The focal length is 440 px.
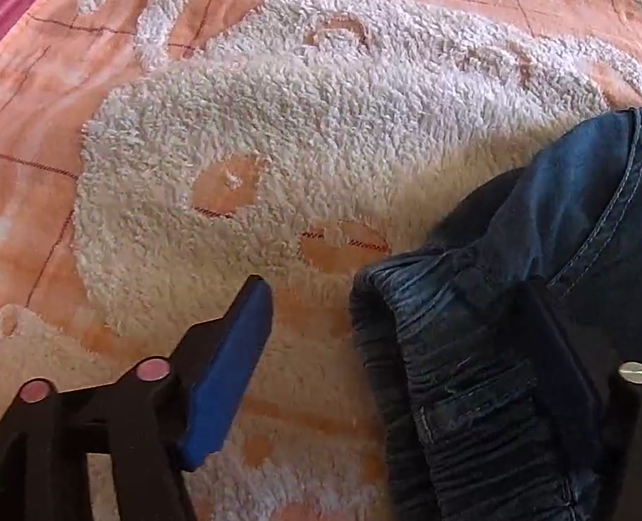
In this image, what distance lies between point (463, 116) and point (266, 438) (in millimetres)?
130

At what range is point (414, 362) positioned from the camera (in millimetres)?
106

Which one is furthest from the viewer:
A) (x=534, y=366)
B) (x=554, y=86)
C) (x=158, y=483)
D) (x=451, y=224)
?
(x=554, y=86)

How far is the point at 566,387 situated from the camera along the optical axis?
75mm

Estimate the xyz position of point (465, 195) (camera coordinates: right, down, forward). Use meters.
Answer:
(0.050, -0.022, 0.145)

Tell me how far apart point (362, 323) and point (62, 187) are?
12.0cm

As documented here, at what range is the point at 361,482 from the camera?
11.1 centimetres

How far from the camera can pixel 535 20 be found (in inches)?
7.15

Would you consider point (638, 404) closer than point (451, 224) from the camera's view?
Yes

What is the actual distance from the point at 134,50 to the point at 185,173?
70 mm

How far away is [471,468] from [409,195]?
90 millimetres

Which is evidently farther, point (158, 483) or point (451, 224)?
point (451, 224)

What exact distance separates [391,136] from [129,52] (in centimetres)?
12.0

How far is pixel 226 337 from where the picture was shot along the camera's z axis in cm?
9.2

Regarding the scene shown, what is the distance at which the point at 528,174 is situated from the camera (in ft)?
0.39

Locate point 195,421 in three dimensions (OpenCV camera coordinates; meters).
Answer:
(-0.023, 0.030, 0.074)

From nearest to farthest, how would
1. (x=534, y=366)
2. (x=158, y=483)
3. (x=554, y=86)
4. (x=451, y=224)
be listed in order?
(x=158, y=483), (x=534, y=366), (x=451, y=224), (x=554, y=86)

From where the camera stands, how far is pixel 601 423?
6.1 centimetres

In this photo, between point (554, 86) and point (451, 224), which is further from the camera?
point (554, 86)

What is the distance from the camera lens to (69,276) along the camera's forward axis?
0.444 feet

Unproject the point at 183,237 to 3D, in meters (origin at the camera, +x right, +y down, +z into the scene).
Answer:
(-0.046, -0.006, 0.140)

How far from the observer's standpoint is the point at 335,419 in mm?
119
